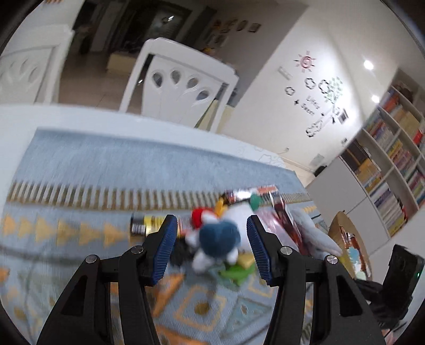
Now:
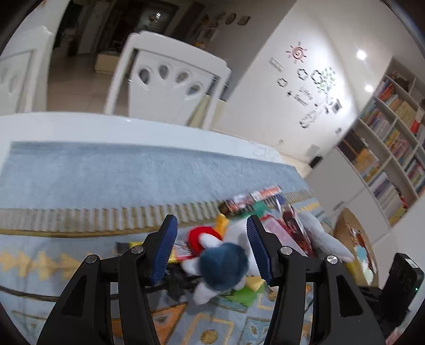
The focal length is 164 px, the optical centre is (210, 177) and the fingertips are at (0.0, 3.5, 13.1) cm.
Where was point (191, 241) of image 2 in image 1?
[194, 218]
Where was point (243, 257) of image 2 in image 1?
[237, 233]
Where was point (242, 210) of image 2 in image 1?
[239, 201]
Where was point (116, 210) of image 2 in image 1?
[132, 191]
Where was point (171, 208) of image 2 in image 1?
[179, 195]
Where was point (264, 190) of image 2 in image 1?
[261, 188]
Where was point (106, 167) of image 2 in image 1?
[123, 156]
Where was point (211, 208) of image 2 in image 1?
[212, 197]
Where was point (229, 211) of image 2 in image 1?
[228, 201]
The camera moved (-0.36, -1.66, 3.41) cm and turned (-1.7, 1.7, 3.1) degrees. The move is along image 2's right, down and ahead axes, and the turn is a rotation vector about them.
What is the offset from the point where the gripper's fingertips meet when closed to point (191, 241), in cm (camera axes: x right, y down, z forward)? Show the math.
Same point in image 1: (194, 218)
Lens distortion: too large to triangulate
Depth by eye ≈ 14.0 cm
Right of the camera ≈ -1.7 cm
Down from the camera ≈ 5.8 cm
From the fingertips = (right, down, depth) - fingertips = (-1.7, 5.8, 14.0) - (0.0, 3.5, 13.1) = (-1.7, 2.3, 0.9) cm
Between the fingers? no
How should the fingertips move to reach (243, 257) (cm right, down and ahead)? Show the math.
Same point in image 1: (237, 233)
Lens distortion: too large to triangulate
Depth by eye ≈ 11.3 cm
Right of the camera ≈ 2.6 cm
Down from the camera ≈ 6.1 cm
From the fingertips = (right, down, depth) - fingertips = (2.6, 6.1, 11.3) - (0.0, 3.5, 13.1) = (2.6, 2.6, -1.8) cm
Between the fingers? no
